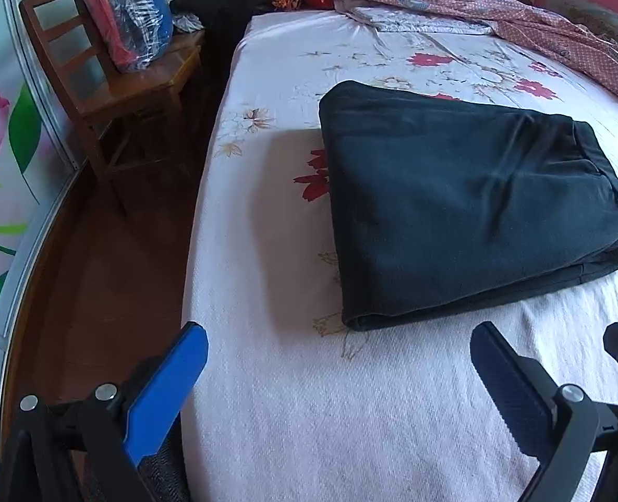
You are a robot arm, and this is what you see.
1. How far off is the pale floral bedsheet at (286,409) from whoever took this picture?
Around 18.6 cm.
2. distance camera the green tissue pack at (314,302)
There isn't a green tissue pack in this view.
3. Point to a bed.
(338,461)
4. Point to the dark folded pants.
(468,206)
